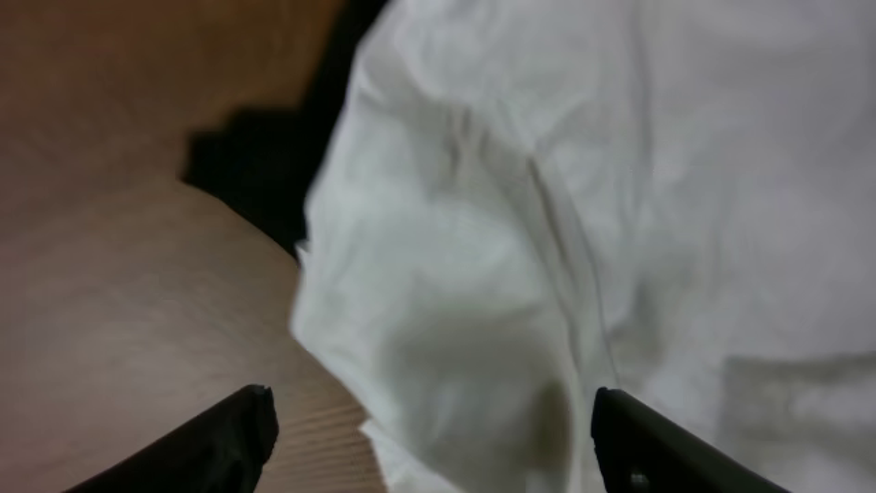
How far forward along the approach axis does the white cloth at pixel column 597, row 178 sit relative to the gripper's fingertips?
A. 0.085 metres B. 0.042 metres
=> A
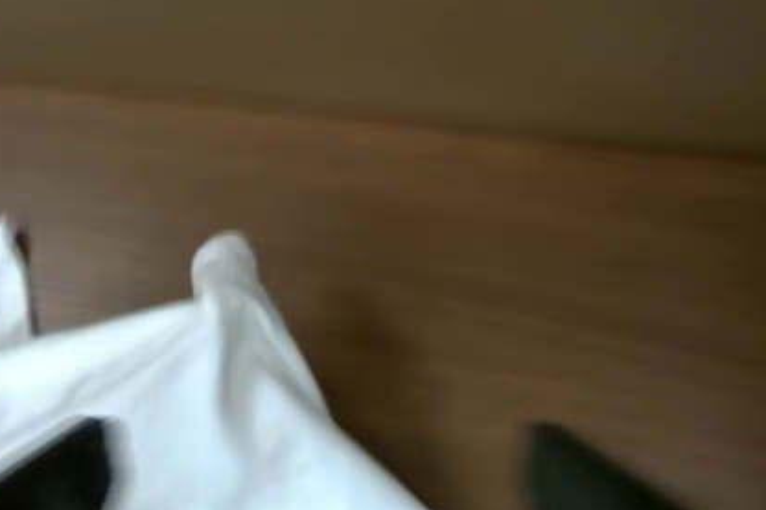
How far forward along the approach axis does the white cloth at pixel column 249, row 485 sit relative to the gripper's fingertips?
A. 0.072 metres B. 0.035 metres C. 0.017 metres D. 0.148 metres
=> D
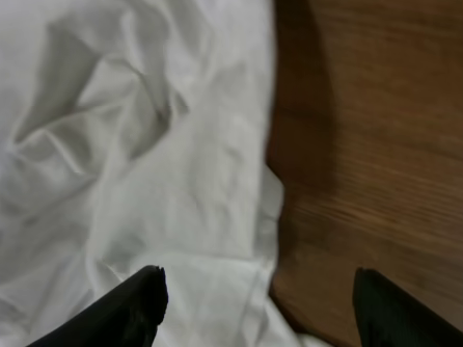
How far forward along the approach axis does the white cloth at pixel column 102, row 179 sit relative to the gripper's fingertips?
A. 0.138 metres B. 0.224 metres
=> A
